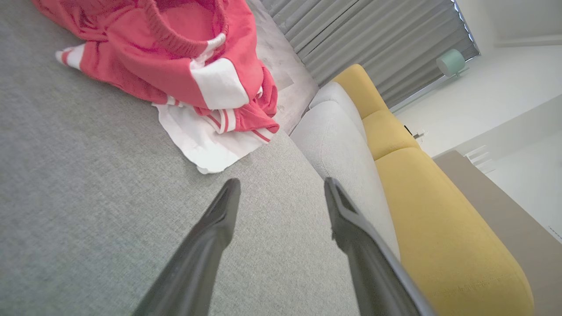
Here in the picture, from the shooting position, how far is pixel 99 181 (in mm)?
134

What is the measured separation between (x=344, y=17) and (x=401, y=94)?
1418 millimetres

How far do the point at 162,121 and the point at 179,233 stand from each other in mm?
100

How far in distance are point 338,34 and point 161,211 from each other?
3.68 m

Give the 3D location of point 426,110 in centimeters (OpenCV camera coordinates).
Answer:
(173.2, -68.5, 250.9)

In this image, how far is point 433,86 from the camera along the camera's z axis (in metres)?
2.97

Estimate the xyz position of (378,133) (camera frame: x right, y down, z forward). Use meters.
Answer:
(0.921, -0.328, 2.021)

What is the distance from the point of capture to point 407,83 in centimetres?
319.0

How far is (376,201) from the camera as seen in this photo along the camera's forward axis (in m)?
0.82

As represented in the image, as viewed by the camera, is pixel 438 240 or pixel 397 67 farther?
pixel 397 67

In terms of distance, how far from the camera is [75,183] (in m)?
0.12

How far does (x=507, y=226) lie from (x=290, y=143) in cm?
126.6

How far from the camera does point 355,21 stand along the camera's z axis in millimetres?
2991

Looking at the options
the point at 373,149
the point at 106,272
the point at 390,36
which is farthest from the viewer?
the point at 390,36

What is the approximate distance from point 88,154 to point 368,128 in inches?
94.82

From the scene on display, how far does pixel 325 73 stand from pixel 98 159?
366.3 cm

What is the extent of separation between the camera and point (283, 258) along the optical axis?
224 millimetres

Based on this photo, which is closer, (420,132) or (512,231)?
(512,231)

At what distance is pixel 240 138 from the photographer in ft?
0.86

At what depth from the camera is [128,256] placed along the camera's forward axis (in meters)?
0.13

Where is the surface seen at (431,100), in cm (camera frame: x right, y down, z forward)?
(188.3, -84.7, 263.3)

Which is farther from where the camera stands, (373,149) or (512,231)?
(373,149)

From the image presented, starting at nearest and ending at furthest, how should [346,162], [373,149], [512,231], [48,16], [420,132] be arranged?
1. [48,16]
2. [346,162]
3. [512,231]
4. [373,149]
5. [420,132]
